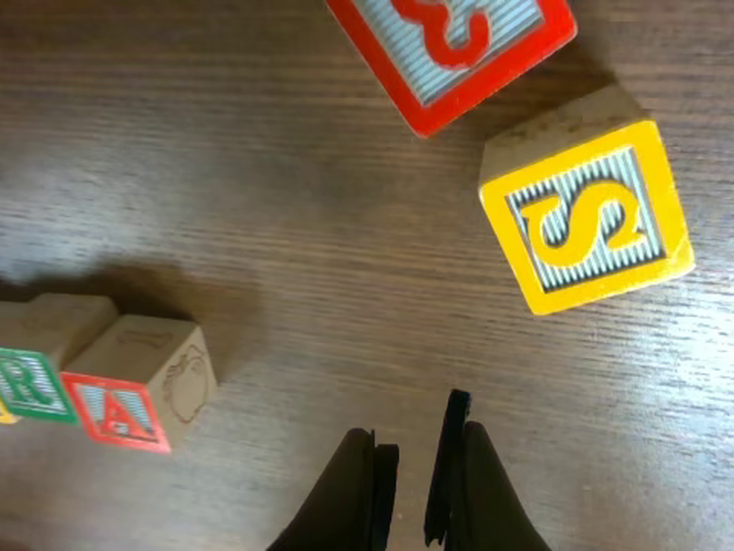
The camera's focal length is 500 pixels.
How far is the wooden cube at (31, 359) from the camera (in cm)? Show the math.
True size ≈ 4.0 cm
Edge pixels: (12, 412), (57, 294)
Apparent size = sqrt((57 - 12)^2 + (412 - 294)^2) = 126 px
Distance = focal length * true size / apparent size = 500 * 4.0 / 126 = 15.9 cm
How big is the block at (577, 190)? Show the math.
True size ≈ 3.9 cm
Edge pixels: (552, 112), (612, 294)
Apparent size = sqrt((612 - 552)^2 + (294 - 112)^2) = 192 px
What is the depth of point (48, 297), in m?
0.172
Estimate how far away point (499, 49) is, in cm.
7.8
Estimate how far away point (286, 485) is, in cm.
20.2
